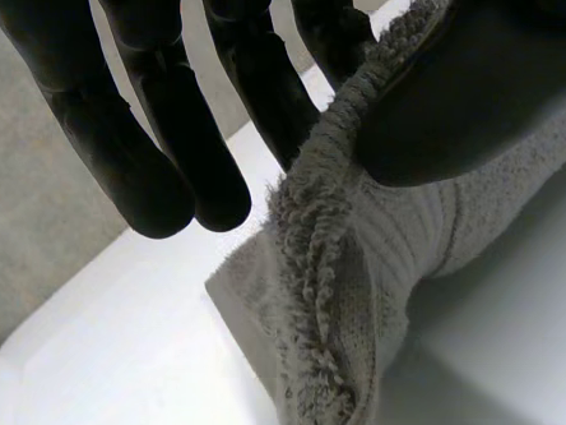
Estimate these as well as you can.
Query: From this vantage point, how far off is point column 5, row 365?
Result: 63 cm
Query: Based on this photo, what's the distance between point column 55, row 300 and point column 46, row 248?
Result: 8 cm
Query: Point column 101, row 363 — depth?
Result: 49 cm
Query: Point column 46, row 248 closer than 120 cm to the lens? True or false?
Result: true
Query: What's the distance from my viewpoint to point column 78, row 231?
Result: 73 cm
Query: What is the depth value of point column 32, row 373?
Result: 56 cm
